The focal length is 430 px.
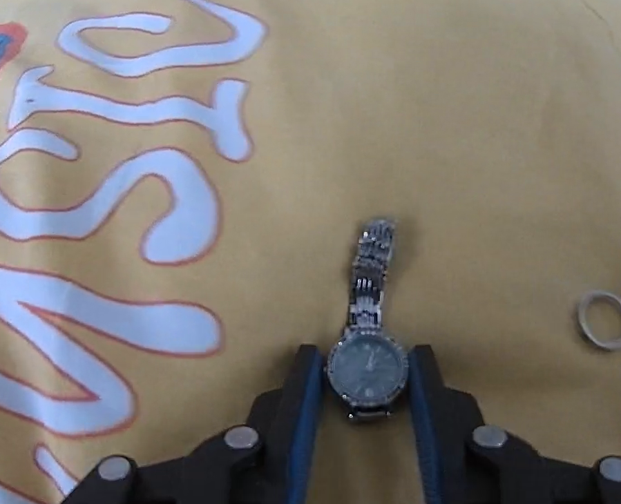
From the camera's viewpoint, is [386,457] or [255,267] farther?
[255,267]

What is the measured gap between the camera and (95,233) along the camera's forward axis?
0.123 metres

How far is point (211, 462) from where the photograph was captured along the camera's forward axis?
7.3cm

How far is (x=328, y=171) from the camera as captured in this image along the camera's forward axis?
0.141 meters

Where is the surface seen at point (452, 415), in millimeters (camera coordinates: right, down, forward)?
(31, 37, 85)

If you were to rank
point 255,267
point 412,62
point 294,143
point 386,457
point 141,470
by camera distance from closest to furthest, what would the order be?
point 141,470 < point 386,457 < point 255,267 < point 294,143 < point 412,62

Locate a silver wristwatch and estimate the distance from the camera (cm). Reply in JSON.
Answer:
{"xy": [368, 369], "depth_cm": 10.7}

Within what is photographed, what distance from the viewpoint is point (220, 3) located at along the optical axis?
0.594 feet

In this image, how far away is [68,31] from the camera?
0.575ft

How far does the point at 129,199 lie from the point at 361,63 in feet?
0.354

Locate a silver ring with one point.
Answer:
(604, 320)

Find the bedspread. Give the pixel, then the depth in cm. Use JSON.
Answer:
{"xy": [441, 92], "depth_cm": 16.0}

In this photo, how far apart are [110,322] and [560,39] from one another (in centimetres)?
24.2

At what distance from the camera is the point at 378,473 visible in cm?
9.7

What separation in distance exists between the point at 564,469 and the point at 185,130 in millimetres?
153

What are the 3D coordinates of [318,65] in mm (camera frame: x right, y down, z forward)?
(2, -78, 165)

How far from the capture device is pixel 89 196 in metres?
0.130

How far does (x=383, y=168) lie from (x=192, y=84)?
3.30 inches

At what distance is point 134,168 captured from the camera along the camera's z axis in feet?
0.449

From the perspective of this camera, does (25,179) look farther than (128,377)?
Yes
